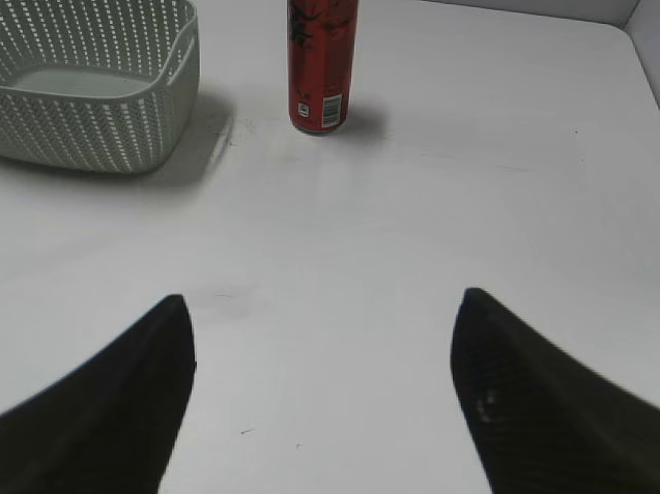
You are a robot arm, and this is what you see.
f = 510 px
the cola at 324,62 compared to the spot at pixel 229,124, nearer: the cola at 324,62
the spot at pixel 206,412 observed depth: 30.6 centimetres
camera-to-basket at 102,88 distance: 48.3 centimetres
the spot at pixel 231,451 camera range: 29.4 centimetres
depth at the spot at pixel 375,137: 46.1 centimetres
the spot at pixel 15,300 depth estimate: 34.6 centimetres
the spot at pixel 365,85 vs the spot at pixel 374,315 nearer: the spot at pixel 374,315
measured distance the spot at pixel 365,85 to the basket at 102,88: 25.4 centimetres
